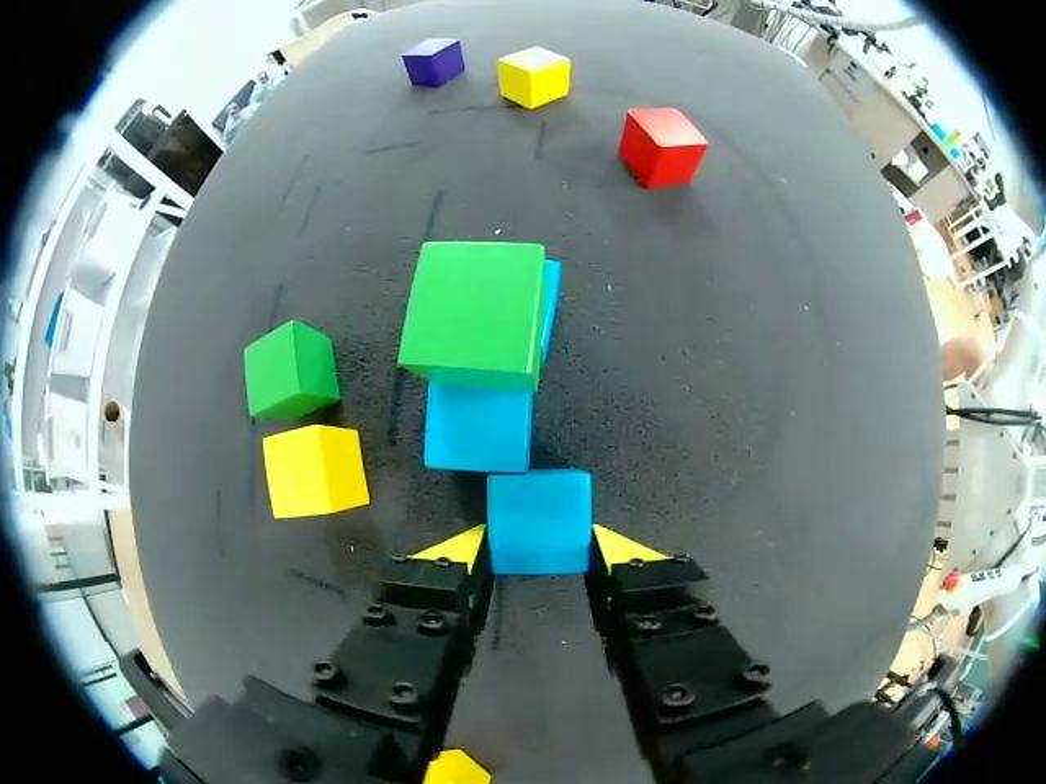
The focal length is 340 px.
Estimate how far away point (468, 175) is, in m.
0.142
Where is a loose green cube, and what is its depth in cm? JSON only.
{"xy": [291, 369], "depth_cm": 10.0}
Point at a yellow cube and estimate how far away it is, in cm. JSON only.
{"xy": [312, 471], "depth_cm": 9.6}
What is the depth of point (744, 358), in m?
0.128
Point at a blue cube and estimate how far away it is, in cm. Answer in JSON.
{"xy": [540, 520], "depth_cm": 9.8}
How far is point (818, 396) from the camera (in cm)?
12.6
